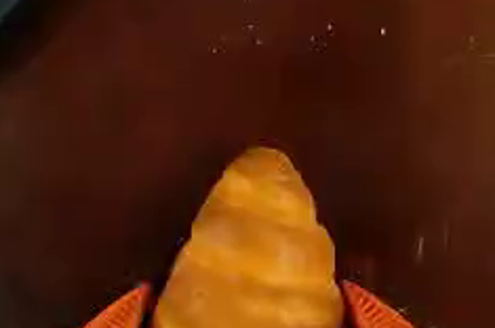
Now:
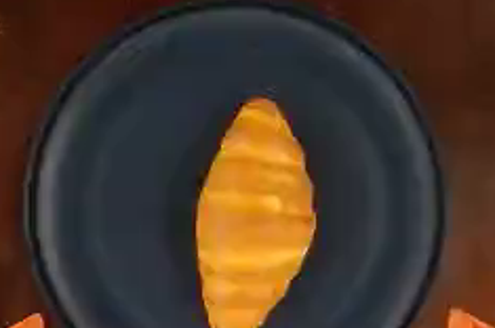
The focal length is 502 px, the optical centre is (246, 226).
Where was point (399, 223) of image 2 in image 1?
out of view
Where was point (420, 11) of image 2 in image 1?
out of view
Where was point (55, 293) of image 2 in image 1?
out of view
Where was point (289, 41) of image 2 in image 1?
out of view
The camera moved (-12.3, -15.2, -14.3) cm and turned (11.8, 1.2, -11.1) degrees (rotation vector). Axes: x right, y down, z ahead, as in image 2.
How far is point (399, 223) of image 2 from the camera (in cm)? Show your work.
Match in image 1: out of view, so can't triangulate
Depth: about 30.8 cm
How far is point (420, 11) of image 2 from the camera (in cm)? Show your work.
Match in image 1: out of view, so can't triangulate
Depth: about 30.6 cm
